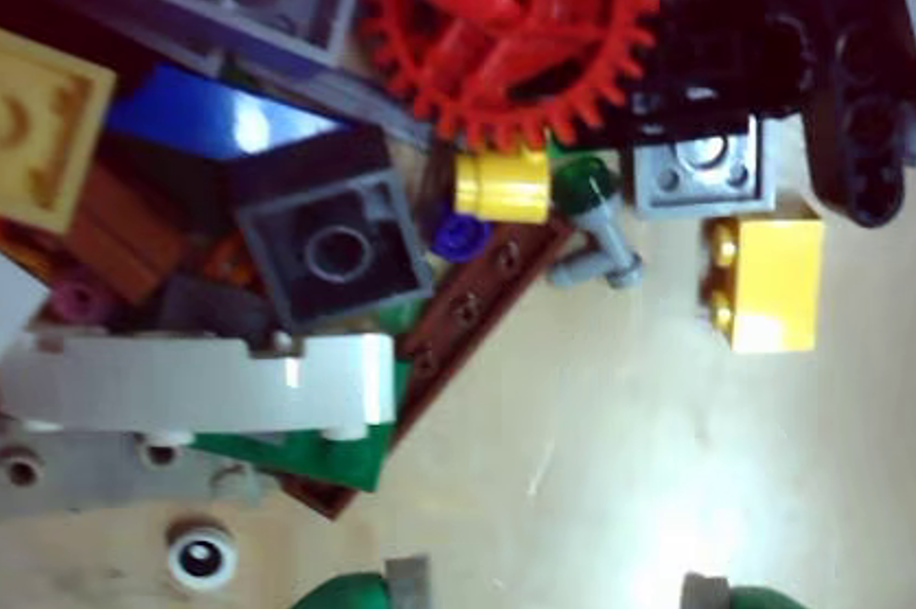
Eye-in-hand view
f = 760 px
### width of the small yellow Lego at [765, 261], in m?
0.016 m

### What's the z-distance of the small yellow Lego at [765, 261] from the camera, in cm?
11.3 cm

